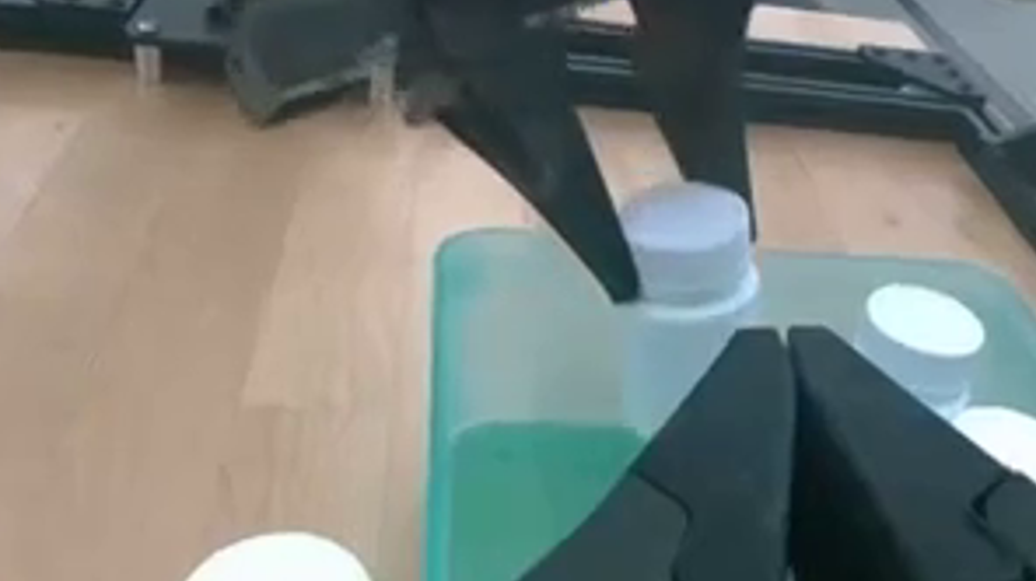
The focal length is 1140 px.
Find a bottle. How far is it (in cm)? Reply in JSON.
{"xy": [684, 218], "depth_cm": 31.0}
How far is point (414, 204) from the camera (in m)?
0.468
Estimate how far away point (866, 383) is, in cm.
9.1
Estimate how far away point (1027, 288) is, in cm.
49.8
